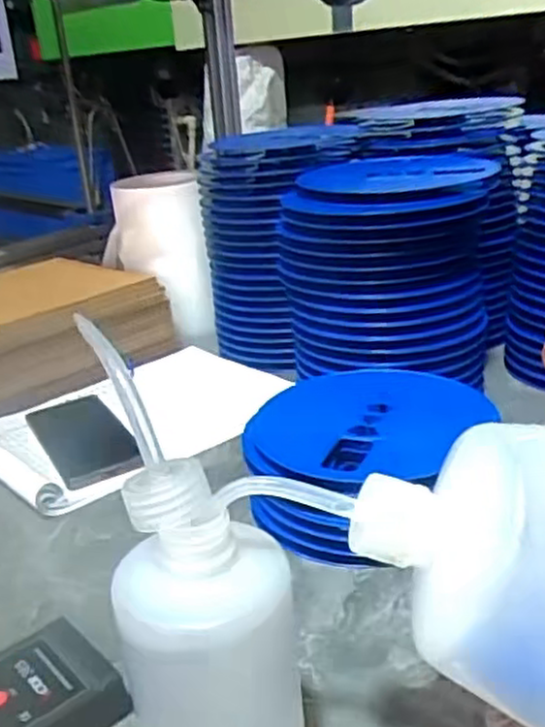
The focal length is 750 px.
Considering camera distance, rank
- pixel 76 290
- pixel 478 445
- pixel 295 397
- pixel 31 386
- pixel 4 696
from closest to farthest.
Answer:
pixel 478 445
pixel 4 696
pixel 295 397
pixel 31 386
pixel 76 290

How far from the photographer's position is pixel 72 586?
50.0 centimetres

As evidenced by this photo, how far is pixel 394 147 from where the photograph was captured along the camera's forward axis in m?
0.76

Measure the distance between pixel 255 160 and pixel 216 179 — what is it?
5.9cm

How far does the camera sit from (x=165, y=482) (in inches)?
10.64

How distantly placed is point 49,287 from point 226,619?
2.227ft

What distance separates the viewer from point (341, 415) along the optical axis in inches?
21.57

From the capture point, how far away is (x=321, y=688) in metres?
0.40

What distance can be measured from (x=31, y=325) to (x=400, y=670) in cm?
51.6

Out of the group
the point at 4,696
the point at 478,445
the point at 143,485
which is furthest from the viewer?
the point at 4,696

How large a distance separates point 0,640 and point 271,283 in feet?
1.44

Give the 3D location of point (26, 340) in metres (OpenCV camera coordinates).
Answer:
(-0.250, -0.023, 0.756)

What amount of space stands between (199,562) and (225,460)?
14.56 inches

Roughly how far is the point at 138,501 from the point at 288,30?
8.978ft

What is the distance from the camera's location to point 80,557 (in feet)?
1.75

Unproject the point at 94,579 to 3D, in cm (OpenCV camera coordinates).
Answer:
(-12.2, 14.9, 50.5)

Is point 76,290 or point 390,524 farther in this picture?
point 76,290

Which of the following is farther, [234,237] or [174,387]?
[174,387]

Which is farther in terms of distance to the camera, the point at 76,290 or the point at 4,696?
the point at 76,290

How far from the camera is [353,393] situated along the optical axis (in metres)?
0.58

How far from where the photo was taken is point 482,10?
2294 mm

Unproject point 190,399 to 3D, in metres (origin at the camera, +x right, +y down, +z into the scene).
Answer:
(-0.098, 0.044, 0.882)

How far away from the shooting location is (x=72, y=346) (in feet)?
2.57
